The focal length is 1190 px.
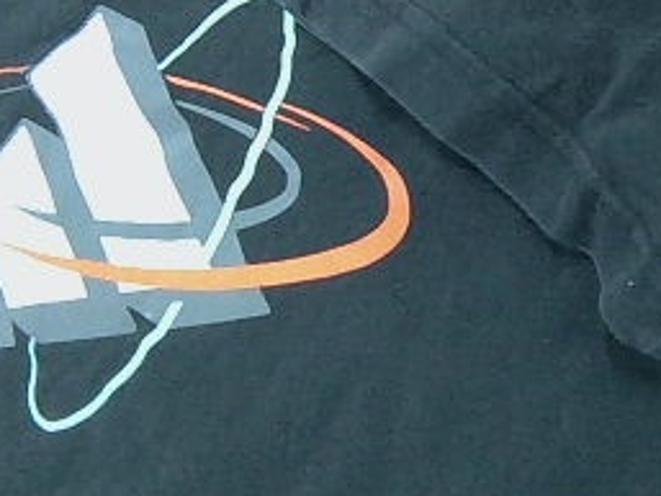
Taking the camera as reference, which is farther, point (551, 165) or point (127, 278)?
point (127, 278)

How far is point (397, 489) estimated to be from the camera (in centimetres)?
33.4

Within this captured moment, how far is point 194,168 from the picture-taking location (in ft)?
1.270

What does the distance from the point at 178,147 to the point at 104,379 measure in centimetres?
8.0

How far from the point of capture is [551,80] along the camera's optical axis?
0.312 meters

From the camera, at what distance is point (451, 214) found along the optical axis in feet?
1.101

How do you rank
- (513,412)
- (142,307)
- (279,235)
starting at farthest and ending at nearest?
(142,307)
(279,235)
(513,412)

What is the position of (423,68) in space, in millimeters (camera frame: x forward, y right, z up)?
(337, 26, 51)

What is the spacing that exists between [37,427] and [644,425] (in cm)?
21.2

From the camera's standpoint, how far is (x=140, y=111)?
40.1cm

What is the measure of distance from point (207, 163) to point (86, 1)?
0.082 m

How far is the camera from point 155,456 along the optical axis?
0.383 meters

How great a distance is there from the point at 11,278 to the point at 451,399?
177mm

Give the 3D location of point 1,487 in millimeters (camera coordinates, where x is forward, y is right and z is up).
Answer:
(418, -111, -80)

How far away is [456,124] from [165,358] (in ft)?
0.410

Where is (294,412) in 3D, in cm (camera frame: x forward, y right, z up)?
(35.6, -1.0, -4.8)

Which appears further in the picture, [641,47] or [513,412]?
[513,412]

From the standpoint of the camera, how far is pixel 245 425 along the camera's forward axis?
14.40 inches

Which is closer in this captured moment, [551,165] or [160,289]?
[551,165]

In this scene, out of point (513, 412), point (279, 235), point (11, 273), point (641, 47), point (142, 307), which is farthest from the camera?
point (11, 273)

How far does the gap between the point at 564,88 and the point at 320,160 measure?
0.085 meters

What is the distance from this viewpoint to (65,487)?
0.402 metres

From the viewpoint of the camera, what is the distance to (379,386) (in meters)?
0.342
